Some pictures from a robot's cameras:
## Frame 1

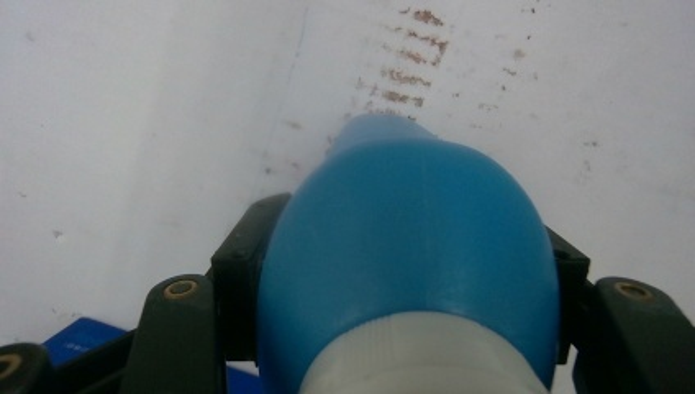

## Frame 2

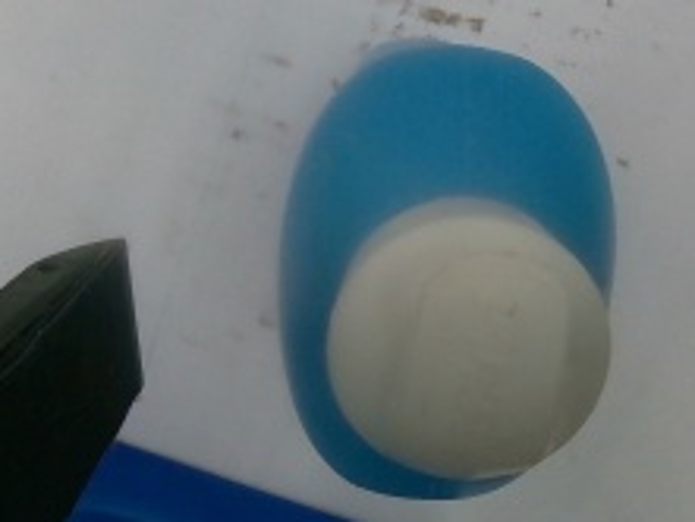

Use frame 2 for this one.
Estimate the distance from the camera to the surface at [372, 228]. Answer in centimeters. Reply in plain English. Along the camera's viewing axis, the surface at [372, 228] is 9 centimeters out.
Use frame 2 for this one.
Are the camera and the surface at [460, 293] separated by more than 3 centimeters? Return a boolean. true
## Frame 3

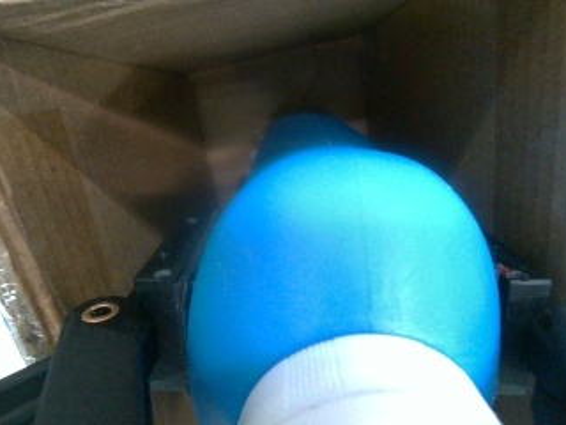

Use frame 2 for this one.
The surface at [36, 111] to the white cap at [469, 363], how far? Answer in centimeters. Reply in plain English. The segment joining the surface at [36, 111] and the white cap at [469, 363] has a length of 24 centimeters.
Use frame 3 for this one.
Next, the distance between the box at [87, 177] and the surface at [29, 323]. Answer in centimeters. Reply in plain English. Between the box at [87, 177] and the surface at [29, 323], the distance is 4 centimeters.
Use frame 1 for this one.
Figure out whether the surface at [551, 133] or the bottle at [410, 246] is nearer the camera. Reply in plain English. Between the surface at [551, 133] and the bottle at [410, 246], the nearer to the camera turns out to be the bottle at [410, 246].
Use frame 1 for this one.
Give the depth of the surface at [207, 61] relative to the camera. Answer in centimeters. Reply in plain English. The surface at [207, 61] sits 21 centimeters from the camera.
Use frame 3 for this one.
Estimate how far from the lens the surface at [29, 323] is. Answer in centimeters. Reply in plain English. Along the camera's viewing axis, the surface at [29, 323] is 6 centimeters out.
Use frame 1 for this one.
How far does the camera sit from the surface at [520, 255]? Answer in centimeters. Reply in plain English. Judging by eye, the surface at [520, 255] is 7 centimeters from the camera.
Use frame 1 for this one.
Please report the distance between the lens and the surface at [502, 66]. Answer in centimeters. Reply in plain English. Judging by eye, the surface at [502, 66] is 20 centimeters from the camera.
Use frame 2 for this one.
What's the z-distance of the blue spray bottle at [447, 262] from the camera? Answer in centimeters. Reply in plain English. Relative to the camera, the blue spray bottle at [447, 262] sits at a depth of 7 centimeters.
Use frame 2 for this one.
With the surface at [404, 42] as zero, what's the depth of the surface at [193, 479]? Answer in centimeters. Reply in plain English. Relative to the camera, the surface at [193, 479] is deeper than the surface at [404, 42] by 5 centimeters.
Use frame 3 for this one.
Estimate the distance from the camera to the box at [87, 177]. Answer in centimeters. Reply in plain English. In camera coordinates, the box at [87, 177] has a depth of 10 centimeters.
